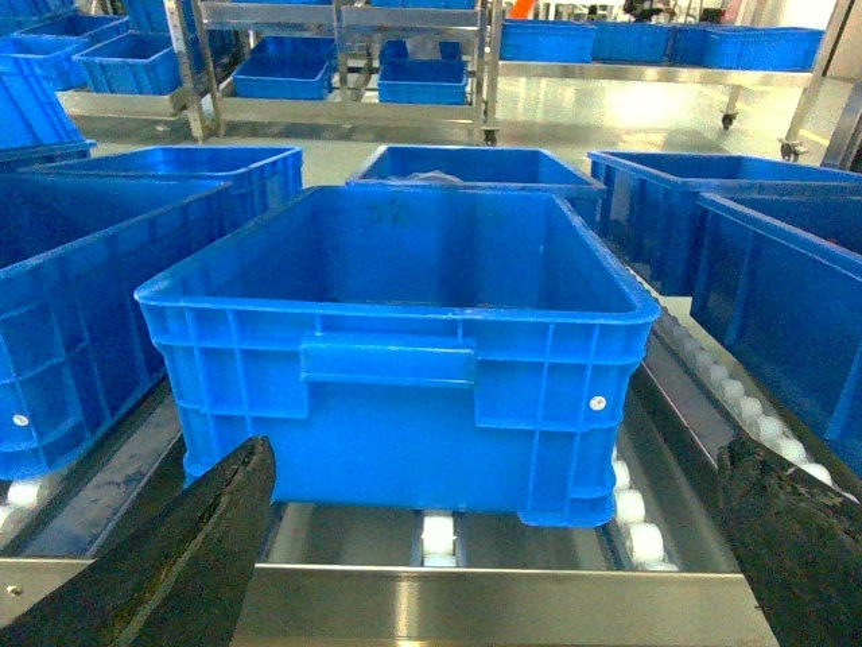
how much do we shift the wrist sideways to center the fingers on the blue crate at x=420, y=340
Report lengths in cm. Should be 2.4 cm left.
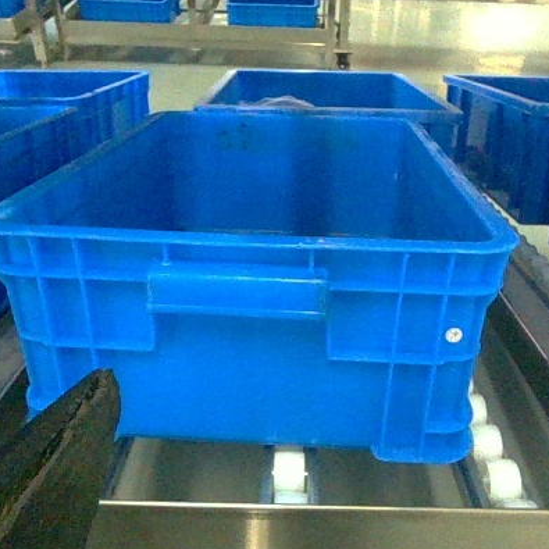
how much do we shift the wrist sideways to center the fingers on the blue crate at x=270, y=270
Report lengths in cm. Should be 2.4 cm left.
